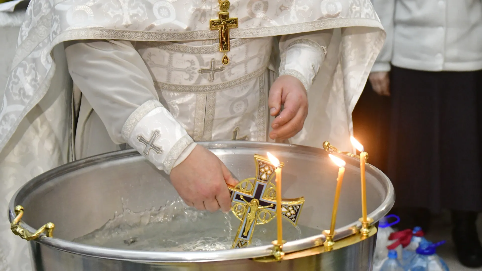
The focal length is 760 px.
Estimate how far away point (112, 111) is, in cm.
142.7
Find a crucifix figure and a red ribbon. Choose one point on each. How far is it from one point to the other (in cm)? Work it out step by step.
Crucifix figure: pixel (259, 202), depth ≈ 131.9 cm
Red ribbon: pixel (403, 238), depth ≈ 222.4 cm
Offset across the image ≈ 47.9 cm
Depth offset = 222.4 − 131.9 = 90.5 cm
Straight-line distance = √(offset across the image² + depth offset²) = √(47.9² + 90.5²) = 102.4 cm
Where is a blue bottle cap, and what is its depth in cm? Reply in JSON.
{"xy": [428, 247], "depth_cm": 216.8}
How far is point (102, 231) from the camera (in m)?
1.524
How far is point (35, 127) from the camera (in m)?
1.599
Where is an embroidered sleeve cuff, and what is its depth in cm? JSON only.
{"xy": [156, 134], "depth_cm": 139.3}
